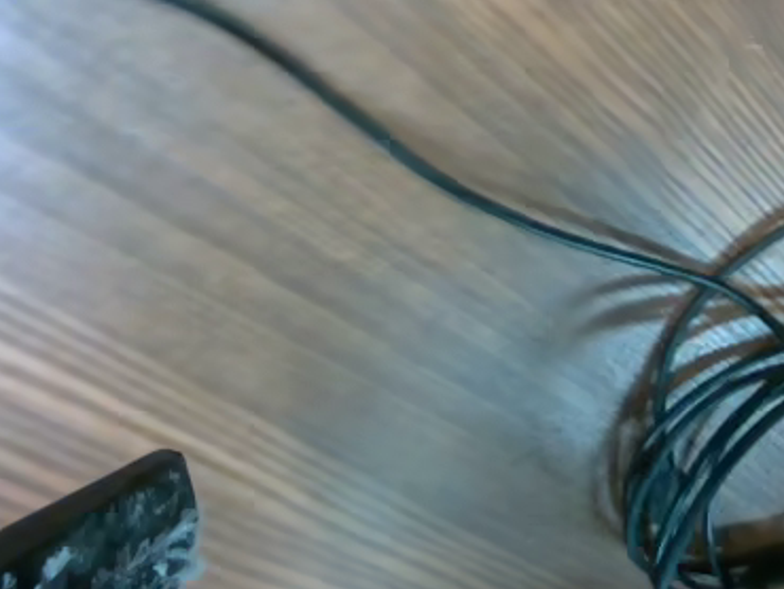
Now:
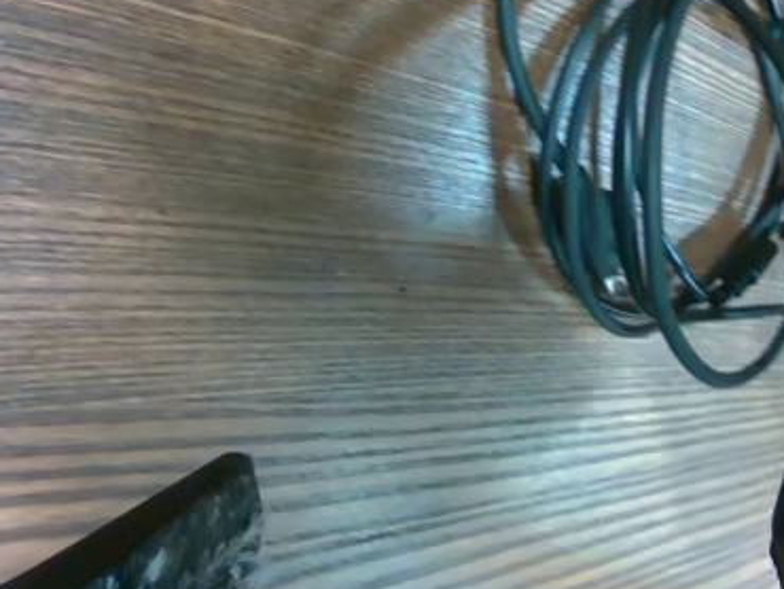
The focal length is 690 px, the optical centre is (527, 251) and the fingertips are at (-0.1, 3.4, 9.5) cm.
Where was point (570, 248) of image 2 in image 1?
[638, 493]
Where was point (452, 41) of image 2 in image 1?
[630, 339]
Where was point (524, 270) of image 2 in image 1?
[602, 488]
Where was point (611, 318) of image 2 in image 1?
[641, 552]
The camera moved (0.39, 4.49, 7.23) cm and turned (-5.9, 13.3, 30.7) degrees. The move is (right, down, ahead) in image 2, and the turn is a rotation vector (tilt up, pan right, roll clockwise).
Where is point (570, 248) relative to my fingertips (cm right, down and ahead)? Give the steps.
Match in image 1: (638, 493)
Lens distortion: small
Without the rotation = (638, 493) rotated by (5.9, -13.3, -30.7) degrees = (567, 369)
Shift in y = 369 − 248 = 121 px
Pixels from centre = 369 − 251 = 118 px
Depth = (focal length × move down − pixels from centre × move ahead) / shift = (690 × 4.49 − 118 × 7.23) / 121 = (3098.1 − 853.14) / 121 = 2244.96 / 121 = 18.6 cm
Right of the camera = (x − centre x) × depth / focal length = (570 − 527) × 18.6 / 690 = 1.2 cm
Down from the camera = (y − centre y) × depth / focal length = (248 − 251) × 18.6 / 690 = -0.1 cm
Offset = (right, down, depth) − fingertips = (1.2, -0.1, 18.6) − (-0.1, 3.4, 9.5) = (1.3, -3.5, 9.1) cm
If I closed now, would that point be between the fingertips? no
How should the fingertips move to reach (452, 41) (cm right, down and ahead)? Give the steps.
Match in image 1: (630, 339)
Lens distortion: small
Without the rotation = (630, 339) rotated by (5.9, -13.3, -30.7) degrees = (488, 248)
Shift in y = 248 − 41 = 207 px
Pixels from centre = 248 − 251 = -3 px
Depth = (focal length × move down − pixels from centre × move ahead) / shift = (690 × 4.49 − (-3) × 7.23) / 207 = (3098.1 − (-21.69)) / 207 = 3119.79 / 207 = 15.1 cm
Right of the camera = (x − centre x) × depth / focal length = (452 − 527) × 15.1 / 690 = -1.6 cm
Down from the camera = (y − centre y) × depth / focal length = (41 − 251) × 15.1 / 690 = -4.6 cm
Offset = (right, down, depth) − fingertips = (-1.6, -4.6, 15.1) − (-0.1, 3.4, 9.5) = (-1.5, -8.0, 5.6) cm
If I closed now, would that point be between the fingertips? no
